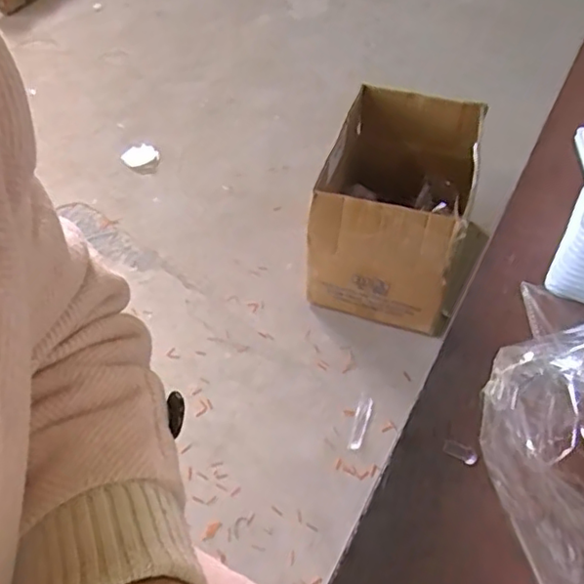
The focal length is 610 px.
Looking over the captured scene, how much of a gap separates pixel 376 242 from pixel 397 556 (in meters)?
0.81

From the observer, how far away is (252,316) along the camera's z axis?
1285 mm

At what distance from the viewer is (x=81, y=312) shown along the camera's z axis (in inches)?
13.42

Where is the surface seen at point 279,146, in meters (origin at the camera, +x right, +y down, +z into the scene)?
(-0.036, -0.424, 1.743)

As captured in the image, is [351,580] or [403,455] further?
[403,455]

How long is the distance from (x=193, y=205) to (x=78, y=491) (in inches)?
50.01

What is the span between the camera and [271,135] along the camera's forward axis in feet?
5.90

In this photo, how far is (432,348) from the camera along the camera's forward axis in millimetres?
1244

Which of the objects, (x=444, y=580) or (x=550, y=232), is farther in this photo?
(x=550, y=232)

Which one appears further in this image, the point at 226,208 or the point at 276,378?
the point at 226,208

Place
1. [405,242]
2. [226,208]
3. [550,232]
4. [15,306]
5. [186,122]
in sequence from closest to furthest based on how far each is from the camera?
[15,306]
[550,232]
[405,242]
[226,208]
[186,122]

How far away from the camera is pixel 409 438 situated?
0.35 m

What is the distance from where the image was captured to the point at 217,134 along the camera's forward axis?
172.4 cm

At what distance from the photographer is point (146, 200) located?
4.974 ft

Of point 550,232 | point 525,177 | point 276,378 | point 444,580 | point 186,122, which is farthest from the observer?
point 186,122

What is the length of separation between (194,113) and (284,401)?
3.261 feet

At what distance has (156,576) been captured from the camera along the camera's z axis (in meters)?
0.25

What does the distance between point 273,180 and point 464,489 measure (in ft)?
4.31

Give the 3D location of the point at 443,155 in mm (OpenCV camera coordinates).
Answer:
(324, -292, 1300)

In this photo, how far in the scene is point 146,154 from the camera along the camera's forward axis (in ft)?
5.22

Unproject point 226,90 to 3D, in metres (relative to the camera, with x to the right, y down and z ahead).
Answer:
(-0.204, -0.626, 1.848)

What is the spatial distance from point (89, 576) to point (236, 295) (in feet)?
3.58

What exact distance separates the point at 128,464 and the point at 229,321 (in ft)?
3.24
